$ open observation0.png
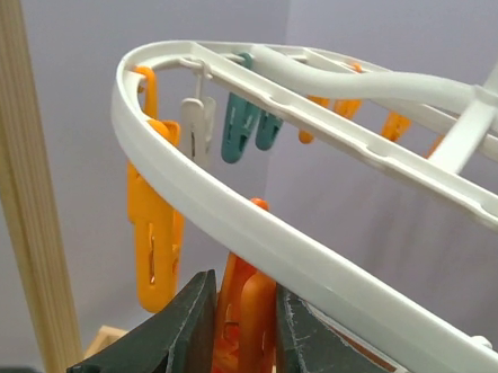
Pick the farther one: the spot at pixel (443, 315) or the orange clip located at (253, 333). My answer is the spot at pixel (443, 315).
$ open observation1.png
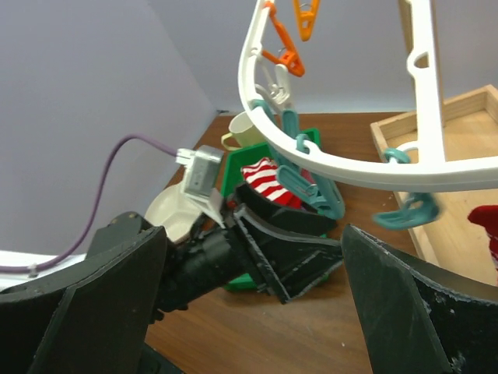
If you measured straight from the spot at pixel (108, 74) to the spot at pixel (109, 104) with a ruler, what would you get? approx 77mm
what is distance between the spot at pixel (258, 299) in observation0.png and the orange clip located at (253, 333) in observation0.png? It's about 12mm.
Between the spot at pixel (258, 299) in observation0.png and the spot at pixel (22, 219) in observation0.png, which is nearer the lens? Closer: the spot at pixel (258, 299) in observation0.png
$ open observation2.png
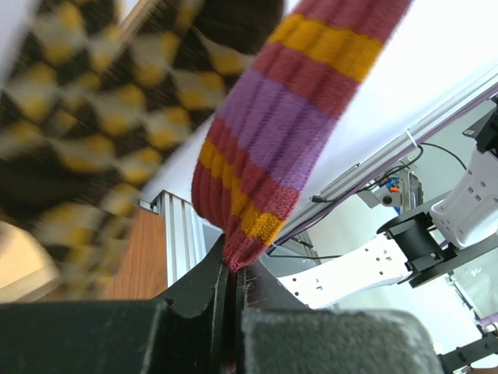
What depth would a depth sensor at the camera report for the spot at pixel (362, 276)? It's 390mm away.
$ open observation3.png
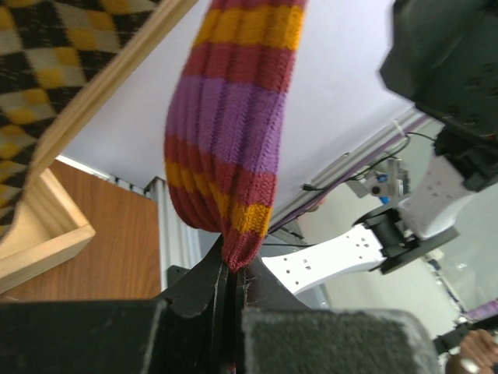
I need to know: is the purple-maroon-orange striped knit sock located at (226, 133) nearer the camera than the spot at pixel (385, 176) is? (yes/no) Yes.
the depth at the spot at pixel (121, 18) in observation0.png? Looks like 500mm.
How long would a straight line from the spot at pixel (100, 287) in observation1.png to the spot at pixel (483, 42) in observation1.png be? They're about 739mm apart.
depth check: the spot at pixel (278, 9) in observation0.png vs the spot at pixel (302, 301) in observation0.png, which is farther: The spot at pixel (278, 9) in observation0.png is farther.
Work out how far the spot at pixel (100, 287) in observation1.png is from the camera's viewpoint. 86mm from the camera.
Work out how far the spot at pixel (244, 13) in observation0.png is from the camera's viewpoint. About 647mm from the camera.
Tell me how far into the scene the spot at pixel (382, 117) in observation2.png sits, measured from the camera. Close to 588mm.
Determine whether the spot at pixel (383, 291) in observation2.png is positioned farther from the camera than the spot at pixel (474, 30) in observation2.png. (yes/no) Yes.
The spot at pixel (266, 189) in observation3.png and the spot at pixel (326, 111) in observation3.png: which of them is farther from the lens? That would be the spot at pixel (326, 111) in observation3.png.
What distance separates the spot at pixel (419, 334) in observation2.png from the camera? The spot at pixel (419, 334) in observation2.png sits about 33mm away.
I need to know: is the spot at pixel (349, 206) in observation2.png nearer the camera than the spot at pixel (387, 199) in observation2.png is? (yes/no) No.
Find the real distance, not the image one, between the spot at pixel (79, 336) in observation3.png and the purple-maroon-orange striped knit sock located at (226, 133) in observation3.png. Around 77mm.
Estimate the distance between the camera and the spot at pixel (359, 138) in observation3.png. The camera is 662mm from the spot at pixel (359, 138) in observation3.png.
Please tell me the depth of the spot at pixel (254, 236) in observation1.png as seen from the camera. That's 268mm.
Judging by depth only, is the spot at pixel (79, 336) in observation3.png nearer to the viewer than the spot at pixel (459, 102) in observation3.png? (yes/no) Yes.
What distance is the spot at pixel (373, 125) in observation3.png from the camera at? Estimated at 645mm.
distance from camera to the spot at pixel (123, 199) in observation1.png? Roughly 897mm.
